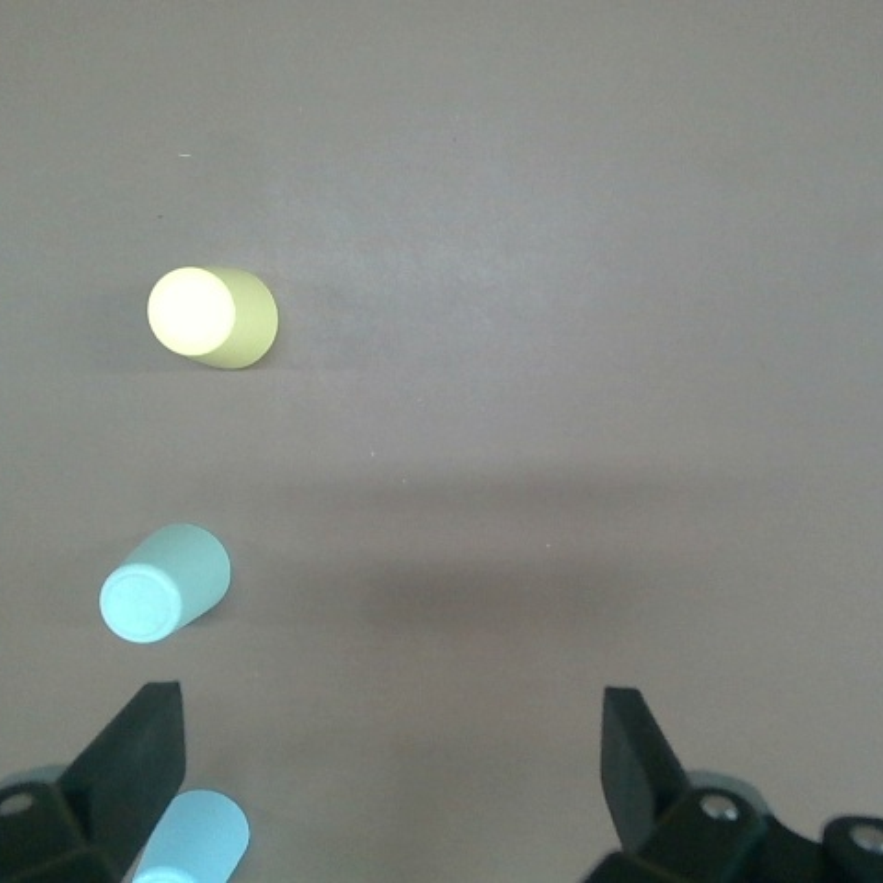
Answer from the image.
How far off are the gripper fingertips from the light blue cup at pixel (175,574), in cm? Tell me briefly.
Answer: Around 37.1 cm to the light blue cup at pixel (175,574).
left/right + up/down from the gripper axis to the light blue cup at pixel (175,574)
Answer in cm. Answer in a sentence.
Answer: To line the gripper up with the light blue cup at pixel (175,574) in its own frame, it should move 17.4 cm left and 6.7 cm down.
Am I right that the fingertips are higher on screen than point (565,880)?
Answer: Yes.
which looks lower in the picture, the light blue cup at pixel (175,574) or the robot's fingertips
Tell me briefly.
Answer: In the picture, the robot's fingertips appear lower than the light blue cup at pixel (175,574).
